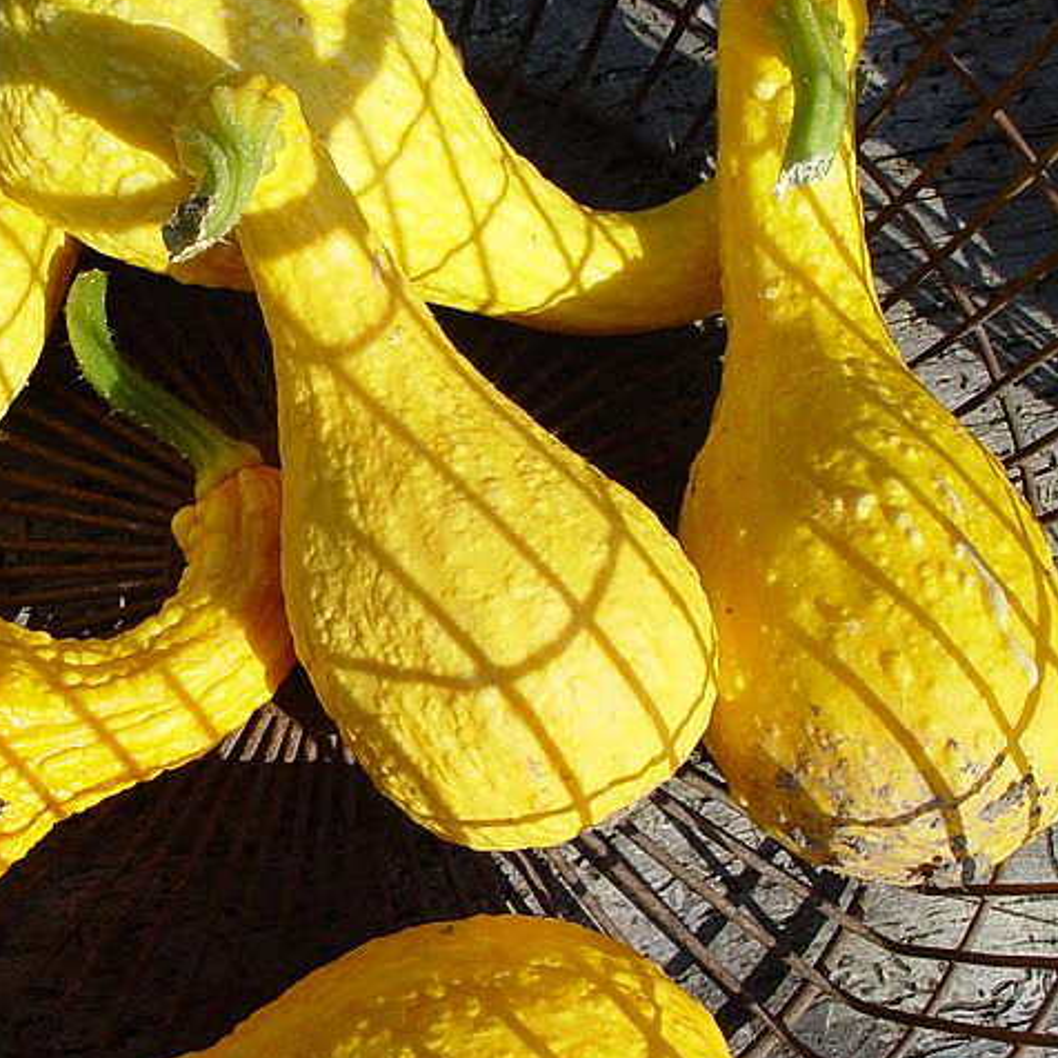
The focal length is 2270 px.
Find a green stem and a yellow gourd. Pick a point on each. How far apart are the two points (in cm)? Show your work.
Green stem: pixel (145, 390), depth ≈ 54.5 cm
Yellow gourd: pixel (441, 527), depth ≈ 46.8 cm
Gap in the image plane ≈ 8.2 cm
Depth gap = 54.5 − 46.8 = 7.7 cm
Distance = √(gap in the image plane² + depth gap²) = √(8.2² + 7.7²) = 11.2 cm
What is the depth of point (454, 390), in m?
0.485
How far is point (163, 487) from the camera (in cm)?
59.6
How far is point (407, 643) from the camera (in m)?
0.468
